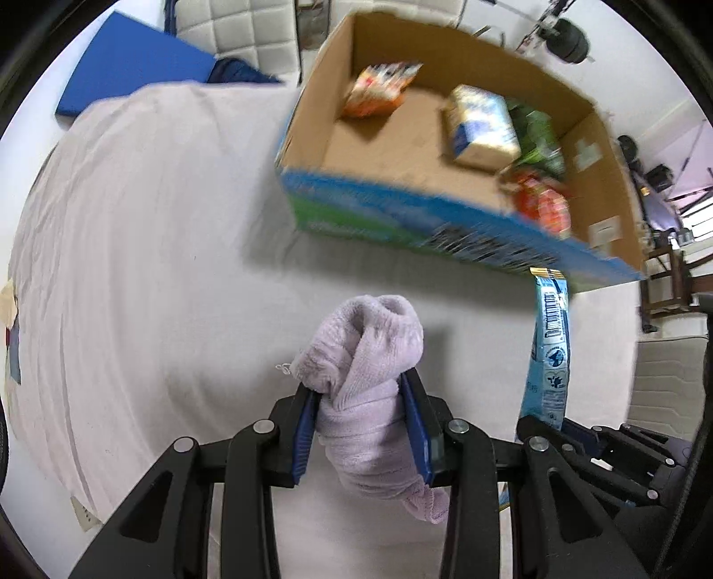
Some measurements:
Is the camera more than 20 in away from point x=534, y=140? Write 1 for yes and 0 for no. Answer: 0
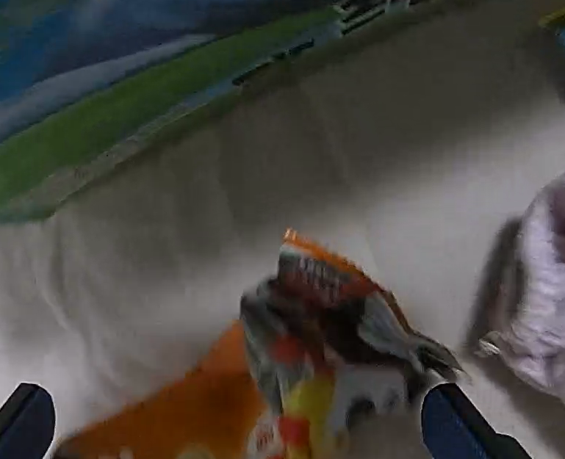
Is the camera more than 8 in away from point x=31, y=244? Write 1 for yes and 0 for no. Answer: 0
